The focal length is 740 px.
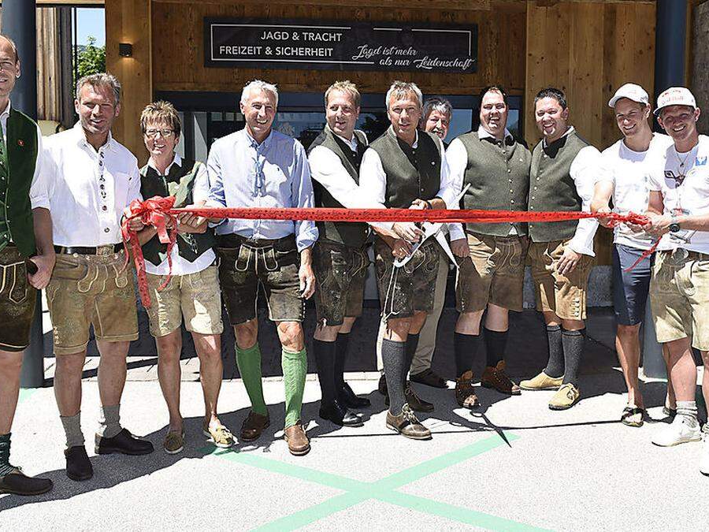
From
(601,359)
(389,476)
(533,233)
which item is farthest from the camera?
(601,359)

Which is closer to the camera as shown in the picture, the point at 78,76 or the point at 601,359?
the point at 601,359

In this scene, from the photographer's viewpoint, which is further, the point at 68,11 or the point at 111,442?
the point at 68,11

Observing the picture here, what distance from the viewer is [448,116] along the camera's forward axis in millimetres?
5230

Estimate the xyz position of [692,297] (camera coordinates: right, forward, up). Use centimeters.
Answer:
(178, 387, -17)

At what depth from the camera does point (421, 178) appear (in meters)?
4.14

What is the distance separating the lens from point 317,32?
826 cm

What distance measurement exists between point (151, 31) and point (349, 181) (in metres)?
5.00

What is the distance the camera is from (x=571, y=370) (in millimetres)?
4813

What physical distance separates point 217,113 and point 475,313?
4797mm

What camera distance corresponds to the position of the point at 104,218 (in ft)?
12.1

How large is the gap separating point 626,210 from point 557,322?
3.13ft

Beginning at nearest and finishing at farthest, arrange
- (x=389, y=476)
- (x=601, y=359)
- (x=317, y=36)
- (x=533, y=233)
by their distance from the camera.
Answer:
(x=389, y=476) < (x=533, y=233) < (x=601, y=359) < (x=317, y=36)

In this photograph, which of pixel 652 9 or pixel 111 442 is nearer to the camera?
pixel 111 442

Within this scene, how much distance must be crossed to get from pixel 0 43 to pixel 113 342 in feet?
5.03

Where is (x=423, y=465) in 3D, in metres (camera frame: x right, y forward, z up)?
(0.35, 3.78, -1.02)

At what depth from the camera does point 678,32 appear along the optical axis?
5.34 metres

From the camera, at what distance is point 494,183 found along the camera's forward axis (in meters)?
4.71

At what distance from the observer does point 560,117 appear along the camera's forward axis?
4662mm

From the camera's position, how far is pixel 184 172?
4021 mm

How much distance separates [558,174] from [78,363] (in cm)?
302

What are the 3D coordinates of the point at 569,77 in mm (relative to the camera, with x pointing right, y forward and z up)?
(2487, 8505, 2173)

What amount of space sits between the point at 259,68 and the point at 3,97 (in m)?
5.35
